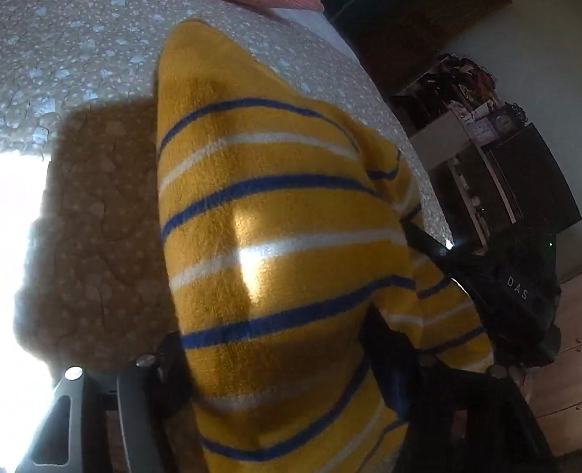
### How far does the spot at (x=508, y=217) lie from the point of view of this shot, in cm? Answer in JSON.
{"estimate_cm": 114.5}

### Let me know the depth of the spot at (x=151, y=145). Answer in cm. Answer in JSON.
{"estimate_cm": 13.7}

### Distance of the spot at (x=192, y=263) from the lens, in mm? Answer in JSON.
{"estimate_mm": 79}

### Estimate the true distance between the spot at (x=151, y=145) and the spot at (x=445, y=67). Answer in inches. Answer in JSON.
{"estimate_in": 92.3}

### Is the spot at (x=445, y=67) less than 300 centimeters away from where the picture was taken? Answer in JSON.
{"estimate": true}

